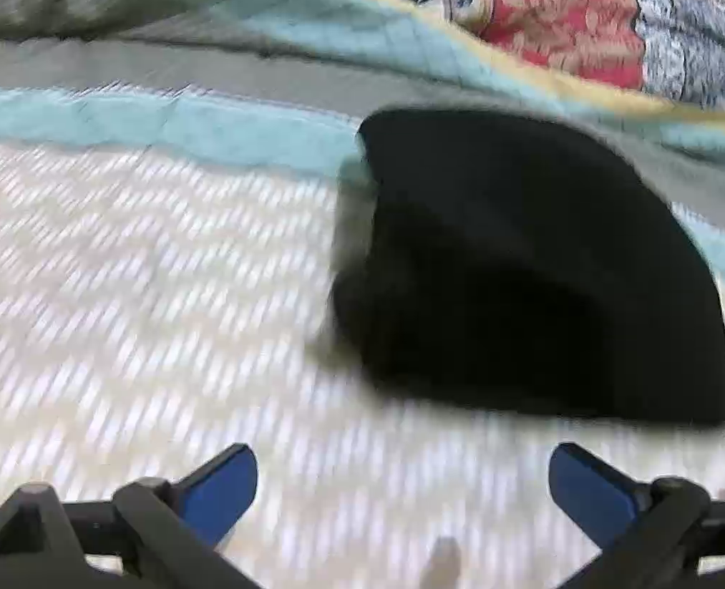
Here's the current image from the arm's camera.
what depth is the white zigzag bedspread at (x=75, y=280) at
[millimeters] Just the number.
225
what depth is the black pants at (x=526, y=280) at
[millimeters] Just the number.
220
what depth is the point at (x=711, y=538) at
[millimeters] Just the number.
73
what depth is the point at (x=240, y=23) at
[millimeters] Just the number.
444
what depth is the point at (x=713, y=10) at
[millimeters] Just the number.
650
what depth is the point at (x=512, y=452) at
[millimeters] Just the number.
215
